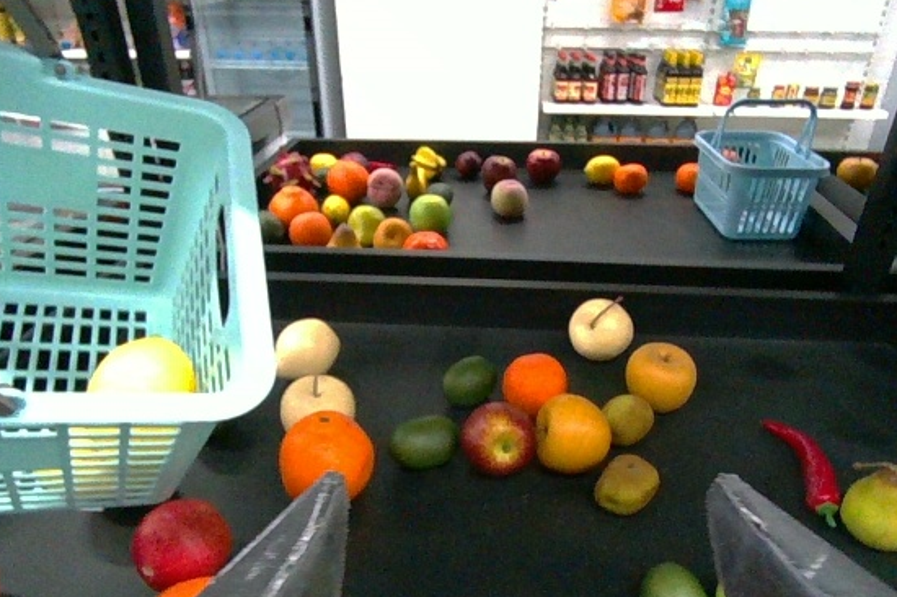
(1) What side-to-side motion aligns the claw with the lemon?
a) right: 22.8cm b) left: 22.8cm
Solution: b
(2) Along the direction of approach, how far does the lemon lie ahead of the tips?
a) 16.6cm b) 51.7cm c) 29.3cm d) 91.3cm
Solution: c
